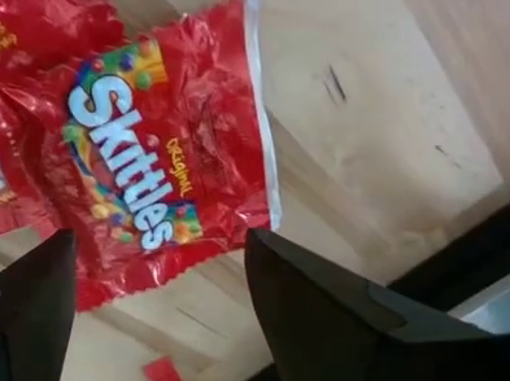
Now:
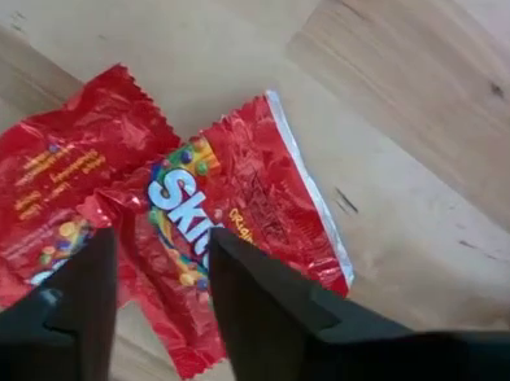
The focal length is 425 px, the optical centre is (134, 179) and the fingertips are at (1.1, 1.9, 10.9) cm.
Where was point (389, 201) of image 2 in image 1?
[382, 91]
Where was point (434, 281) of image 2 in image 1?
[395, 187]
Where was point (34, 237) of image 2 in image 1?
out of view
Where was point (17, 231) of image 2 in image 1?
out of view
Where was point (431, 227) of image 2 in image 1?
[414, 127]
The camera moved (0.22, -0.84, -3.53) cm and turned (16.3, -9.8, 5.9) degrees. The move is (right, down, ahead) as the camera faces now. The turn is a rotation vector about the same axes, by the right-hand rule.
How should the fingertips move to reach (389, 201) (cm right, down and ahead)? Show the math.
Same point in image 1: (382, 91)
Lens distortion: small
Without the rotation = (382, 91) rotated by (-16.3, 9.8, -5.9) degrees = (477, 179)
Shift in x = 477 - 389 = 88 px
Pixels from centre = 477 - 134 = 343 px
Depth = (focal length * move right - pixels from centre * move ahead) / shift = (425 * 0.22 - 343 * (-3.53)) / 88 = (93.5 - (-1210.79)) / 88 = 1304.29 / 88 = 14.8 cm
Right of the camera = (x - centre x) * depth / focal length = (389 - 134) * 14.8 / 425 = 8.9 cm
Down from the camera = (y - centre y) * depth / focal length = (201 - 179) * 14.8 / 425 = 0.8 cm
From the fingertips = (right, down, depth) - fingertips = (8.9, 0.8, 14.8) - (1.1, 1.9, 10.9) = (7.8, -1.1, 3.9) cm
Between the fingers? no
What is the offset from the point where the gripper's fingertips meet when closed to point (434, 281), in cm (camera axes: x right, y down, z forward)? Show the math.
Same point in image 1: (395, 187)
Lens distortion: small
Without the rotation = (395, 187) rotated by (-16.3, 9.8, -5.9) degrees = (529, 285)
Shift in x = 529 - 434 = 95 px
Pixels from centre = 529 - 134 = 395 px
Depth = (focal length * move right - pixels from centre * move ahead) / shift = (425 * 0.22 - 395 * (-3.53)) / 95 = (93.5 - (-1394.35)) / 95 = 1487.85 / 95 = 15.7 cm
Right of the camera ≈ 11.3 cm
Down from the camera ≈ 3.8 cm
From the fingertips = (right, down, depth) - fingertips = (11.3, 3.8, 15.7) - (1.1, 1.9, 10.9) = (10.2, 1.9, 4.8) cm
Between the fingers? no
